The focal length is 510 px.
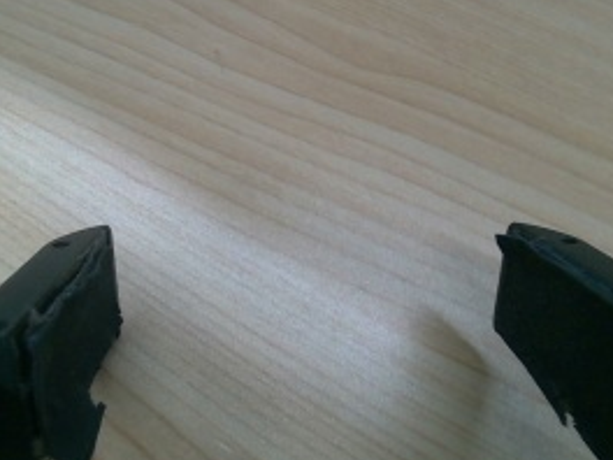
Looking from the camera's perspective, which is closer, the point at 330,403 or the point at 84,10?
the point at 330,403

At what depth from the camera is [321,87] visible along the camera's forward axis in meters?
0.146

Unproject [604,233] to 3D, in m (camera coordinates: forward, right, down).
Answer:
(0.138, 0.078, 0.001)

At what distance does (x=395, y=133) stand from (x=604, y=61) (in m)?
0.082

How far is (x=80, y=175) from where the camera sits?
0.120 m

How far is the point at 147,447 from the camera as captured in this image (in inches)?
3.81

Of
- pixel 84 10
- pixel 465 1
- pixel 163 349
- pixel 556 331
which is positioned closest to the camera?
pixel 556 331

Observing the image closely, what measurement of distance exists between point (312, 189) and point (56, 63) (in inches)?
3.16

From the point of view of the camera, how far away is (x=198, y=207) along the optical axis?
12.2 cm

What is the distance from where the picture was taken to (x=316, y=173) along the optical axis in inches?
5.21

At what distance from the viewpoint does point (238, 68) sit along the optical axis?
5.67 inches

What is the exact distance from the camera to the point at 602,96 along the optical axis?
16.2cm

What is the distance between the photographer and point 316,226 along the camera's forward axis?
12.5 cm

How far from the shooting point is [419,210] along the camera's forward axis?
0.132m

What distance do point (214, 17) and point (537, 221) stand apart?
0.360 ft

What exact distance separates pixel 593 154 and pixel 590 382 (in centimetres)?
9.6

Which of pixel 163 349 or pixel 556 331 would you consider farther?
pixel 163 349

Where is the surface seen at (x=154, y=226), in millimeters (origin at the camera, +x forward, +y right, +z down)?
(118, -36, -1)

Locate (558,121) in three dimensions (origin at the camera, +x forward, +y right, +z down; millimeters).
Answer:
(154, 74, -32)

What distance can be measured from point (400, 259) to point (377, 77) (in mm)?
59

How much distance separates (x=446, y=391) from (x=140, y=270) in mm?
72

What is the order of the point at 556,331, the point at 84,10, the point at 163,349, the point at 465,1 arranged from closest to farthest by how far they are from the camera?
1. the point at 556,331
2. the point at 163,349
3. the point at 84,10
4. the point at 465,1
